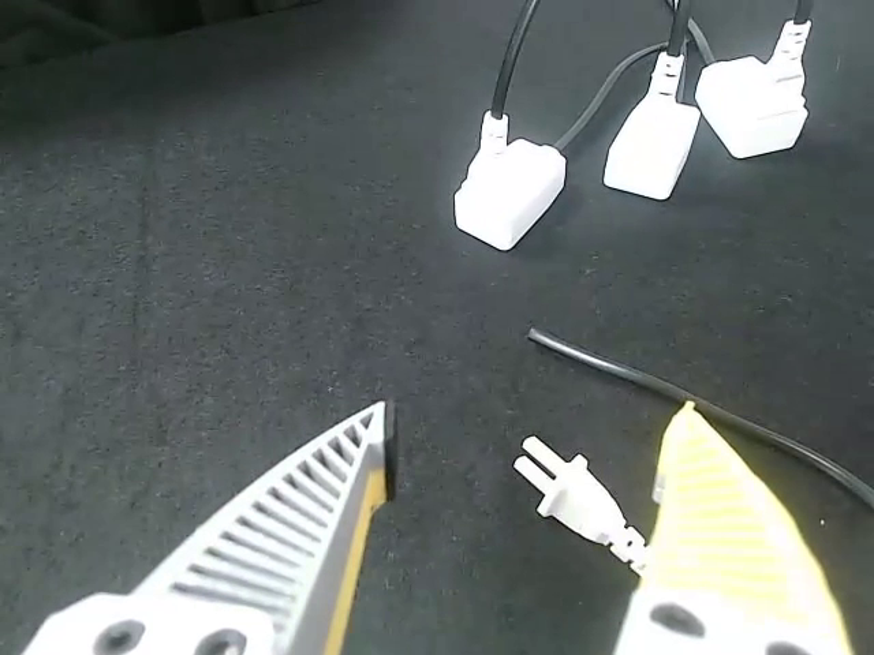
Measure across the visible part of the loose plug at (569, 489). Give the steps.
Real size ~ 4.3 cm
Opposite edges: (516, 458), (638, 530)
Size in the image = sqrt((638 - 516)**2 + (530 - 458)**2) = 142 px
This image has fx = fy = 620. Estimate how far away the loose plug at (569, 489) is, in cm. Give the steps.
Distance = focal length * real size / size in the image = 620 * 4.3 / 142 = 18.8 cm
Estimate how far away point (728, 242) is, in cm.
25.7
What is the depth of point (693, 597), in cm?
7.4
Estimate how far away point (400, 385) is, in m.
0.235
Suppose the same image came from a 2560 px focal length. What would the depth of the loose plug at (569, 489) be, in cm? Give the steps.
Distance = focal length * real size / size in the image = 2560 * 4.3 / 142 = 77.5 cm
